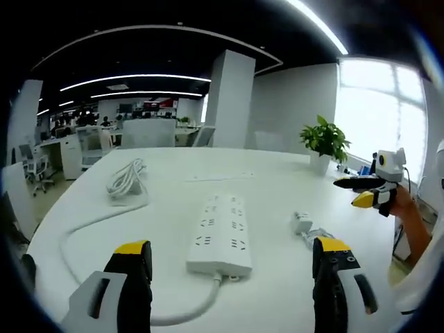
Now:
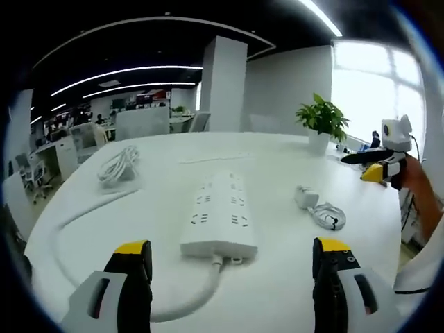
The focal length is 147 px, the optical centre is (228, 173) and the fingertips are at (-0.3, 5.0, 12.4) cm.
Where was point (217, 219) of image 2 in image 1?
[218, 242]
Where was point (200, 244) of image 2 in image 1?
[203, 263]
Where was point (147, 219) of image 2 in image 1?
[154, 235]
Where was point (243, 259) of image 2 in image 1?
[239, 277]
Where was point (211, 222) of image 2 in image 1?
[214, 244]
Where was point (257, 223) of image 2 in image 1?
[254, 246]
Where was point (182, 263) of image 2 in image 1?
[187, 278]
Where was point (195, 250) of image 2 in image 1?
[199, 267]
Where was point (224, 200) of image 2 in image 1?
[225, 224]
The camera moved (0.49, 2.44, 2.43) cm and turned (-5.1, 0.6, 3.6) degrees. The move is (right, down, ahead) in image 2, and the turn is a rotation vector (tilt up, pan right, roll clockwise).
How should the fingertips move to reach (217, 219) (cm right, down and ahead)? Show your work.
In image 1: (218, 242)
Lens distortion: small
Without the rotation = (218, 242) rotated by (5.1, -0.6, -3.6) degrees = (221, 227)
Shift in y = 227 - 219 = 8 px, too small to triangulate
Depth by eye: about 17.7 cm
Right of the camera: about -1.4 cm
Down from the camera: about 5.8 cm
From the fingertips = (right, down, depth) - fingertips = (-1.4, 5.8, 17.7) - (-0.3, 5.0, 12.4) = (-1.1, 0.8, 5.3) cm
Between the fingers? no
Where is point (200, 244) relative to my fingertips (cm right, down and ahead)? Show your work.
In image 1: (203, 263)
Lens distortion: too large to triangulate
Depth by eye: about 14.6 cm
Right of the camera: about -3.0 cm
Down from the camera: about 7.8 cm
From the fingertips = (right, down, depth) - fingertips = (-3.0, 7.8, 14.6) - (-0.3, 5.0, 12.4) = (-2.7, 2.8, 2.2) cm
Between the fingers? no
